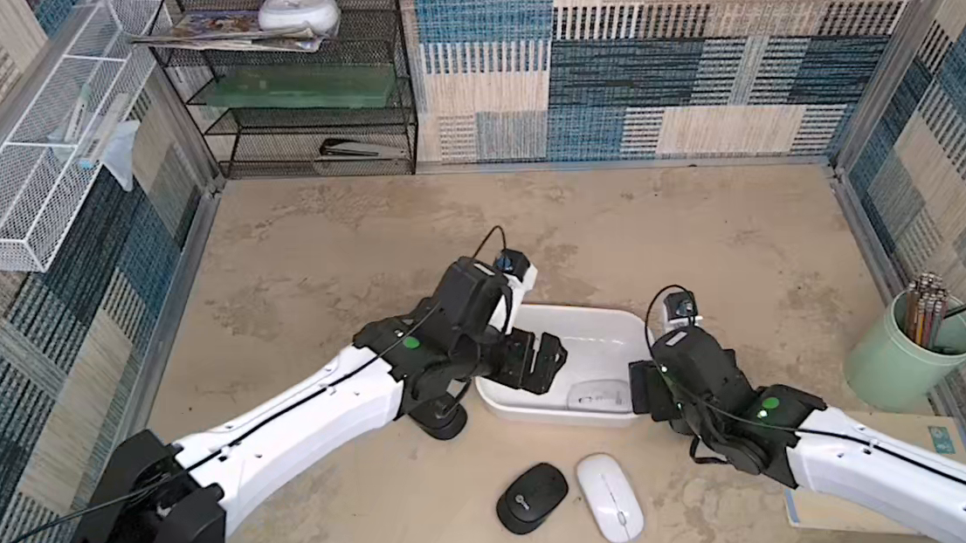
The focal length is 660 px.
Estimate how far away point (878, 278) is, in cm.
108.9
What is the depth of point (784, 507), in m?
0.845
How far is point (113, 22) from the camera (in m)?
0.932
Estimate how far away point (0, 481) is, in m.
0.748
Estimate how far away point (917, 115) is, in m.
1.053
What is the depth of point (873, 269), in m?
1.102
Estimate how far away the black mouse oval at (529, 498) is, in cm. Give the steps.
Endpoints: (503, 531), (555, 466)
Physical size ≈ 10.3 cm
Apparent size = √((555 − 503)² + (531 − 466)²) = 83 px
Distance = focal length × physical size ÷ apparent size = 660 × 10.3 ÷ 83 = 81.9 cm
